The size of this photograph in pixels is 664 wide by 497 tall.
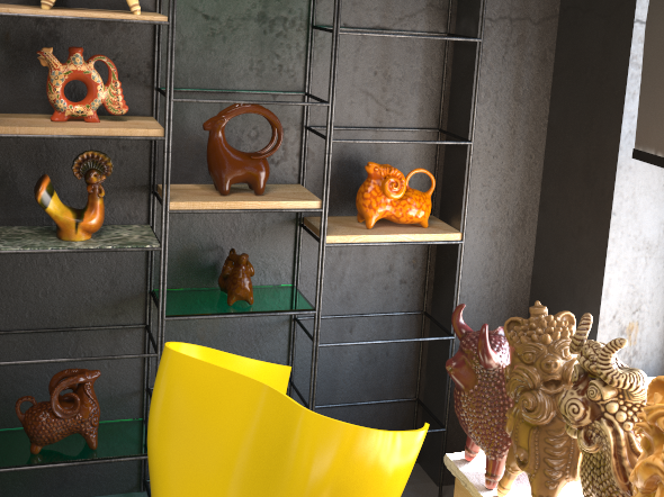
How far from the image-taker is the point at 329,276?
350 centimetres

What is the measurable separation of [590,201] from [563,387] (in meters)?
1.07

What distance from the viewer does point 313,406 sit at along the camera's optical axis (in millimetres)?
3314

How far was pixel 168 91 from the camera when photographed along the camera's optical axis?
2.89 metres

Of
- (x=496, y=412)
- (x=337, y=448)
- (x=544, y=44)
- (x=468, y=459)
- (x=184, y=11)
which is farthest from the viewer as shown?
(x=544, y=44)

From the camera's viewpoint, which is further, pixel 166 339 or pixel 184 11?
pixel 166 339

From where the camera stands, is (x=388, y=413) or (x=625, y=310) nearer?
(x=625, y=310)

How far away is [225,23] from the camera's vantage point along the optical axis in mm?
3154

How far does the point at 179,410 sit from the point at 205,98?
4.03 feet

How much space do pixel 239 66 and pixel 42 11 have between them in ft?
2.26

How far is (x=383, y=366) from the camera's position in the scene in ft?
12.0

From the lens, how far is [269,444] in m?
2.17

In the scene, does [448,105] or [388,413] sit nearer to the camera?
[448,105]

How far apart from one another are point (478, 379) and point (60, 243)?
4.29 ft

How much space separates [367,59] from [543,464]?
5.18ft

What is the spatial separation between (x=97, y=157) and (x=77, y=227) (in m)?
0.22

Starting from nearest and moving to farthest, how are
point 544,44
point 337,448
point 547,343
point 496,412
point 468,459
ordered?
point 337,448, point 547,343, point 496,412, point 468,459, point 544,44

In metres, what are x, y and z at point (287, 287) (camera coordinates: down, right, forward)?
(0.13, -0.15, 3.43)

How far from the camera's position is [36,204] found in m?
3.13

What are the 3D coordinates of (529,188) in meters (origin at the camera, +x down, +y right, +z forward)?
(-0.21, 0.69, 3.45)

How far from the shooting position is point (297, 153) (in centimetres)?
335

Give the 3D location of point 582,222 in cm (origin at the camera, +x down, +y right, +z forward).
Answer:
(-9, 81, 321)

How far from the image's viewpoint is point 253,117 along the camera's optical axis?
3266mm
